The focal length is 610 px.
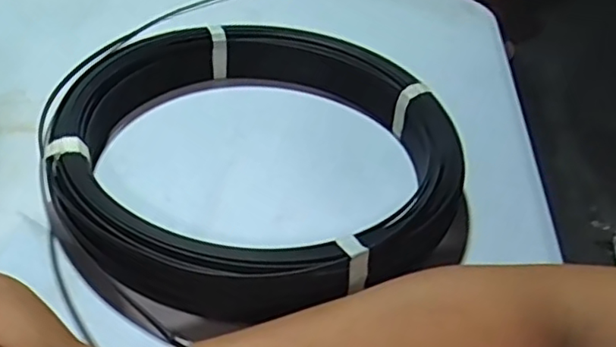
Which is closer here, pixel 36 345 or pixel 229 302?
pixel 36 345

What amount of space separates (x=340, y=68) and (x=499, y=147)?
15.2 cm

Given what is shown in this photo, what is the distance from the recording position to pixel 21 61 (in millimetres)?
561

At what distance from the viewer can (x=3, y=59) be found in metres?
0.56

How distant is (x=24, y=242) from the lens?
39.9cm

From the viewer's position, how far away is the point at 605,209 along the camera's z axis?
1648 millimetres

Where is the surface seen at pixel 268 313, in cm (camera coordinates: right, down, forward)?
(-2.4, 8.3, 36.3)

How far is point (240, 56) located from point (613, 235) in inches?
49.49

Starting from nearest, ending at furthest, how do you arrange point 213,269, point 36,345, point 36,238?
point 36,345
point 213,269
point 36,238

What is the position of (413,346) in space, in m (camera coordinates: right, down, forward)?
(0.048, 0.080, 0.287)

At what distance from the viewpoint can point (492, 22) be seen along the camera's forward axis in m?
0.68

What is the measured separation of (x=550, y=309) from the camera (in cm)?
29.9

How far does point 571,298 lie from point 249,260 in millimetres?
166

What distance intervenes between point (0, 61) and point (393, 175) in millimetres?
384

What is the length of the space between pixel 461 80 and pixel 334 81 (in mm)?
142

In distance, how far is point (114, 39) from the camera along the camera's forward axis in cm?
60.3

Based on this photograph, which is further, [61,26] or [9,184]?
[61,26]

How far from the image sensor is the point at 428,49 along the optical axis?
671mm

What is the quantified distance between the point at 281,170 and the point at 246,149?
0.124 ft

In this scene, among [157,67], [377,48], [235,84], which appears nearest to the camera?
[157,67]

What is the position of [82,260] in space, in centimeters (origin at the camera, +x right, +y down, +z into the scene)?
(-14.7, 5.7, 38.6)

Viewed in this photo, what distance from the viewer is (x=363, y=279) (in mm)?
366
